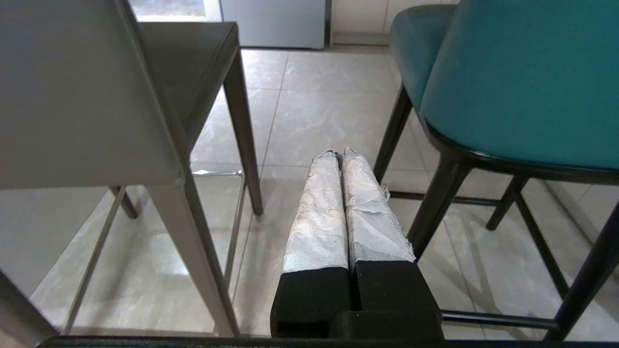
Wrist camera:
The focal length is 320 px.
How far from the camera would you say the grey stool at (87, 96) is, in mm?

250 millimeters

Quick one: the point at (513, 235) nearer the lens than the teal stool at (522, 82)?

no

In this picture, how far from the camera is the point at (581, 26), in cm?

24 centimeters

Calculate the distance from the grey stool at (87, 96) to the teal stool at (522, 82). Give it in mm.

376 millimeters

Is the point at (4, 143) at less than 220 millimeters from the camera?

no

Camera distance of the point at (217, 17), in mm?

1917 millimeters

